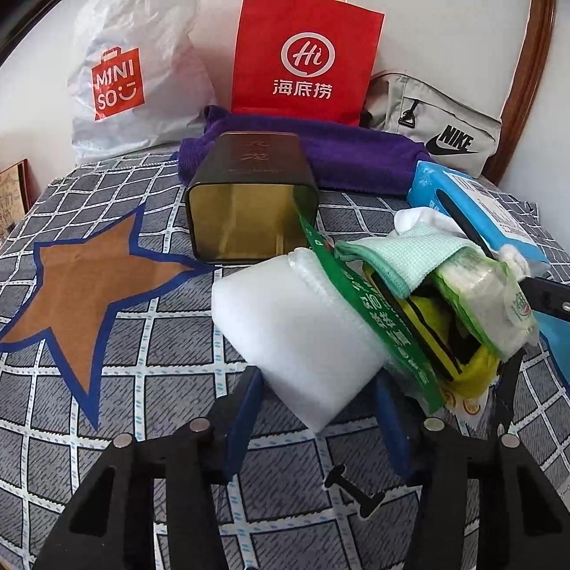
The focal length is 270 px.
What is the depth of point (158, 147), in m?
0.298
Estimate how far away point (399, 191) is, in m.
0.283
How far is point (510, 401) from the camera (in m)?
0.143
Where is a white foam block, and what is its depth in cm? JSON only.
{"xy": [284, 317], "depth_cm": 11.1}
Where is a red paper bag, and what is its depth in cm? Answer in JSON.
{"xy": [292, 78], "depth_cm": 31.5}
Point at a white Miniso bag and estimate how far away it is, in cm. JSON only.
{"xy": [126, 113], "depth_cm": 22.4}
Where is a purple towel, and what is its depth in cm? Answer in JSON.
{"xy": [369, 165], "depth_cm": 25.8}
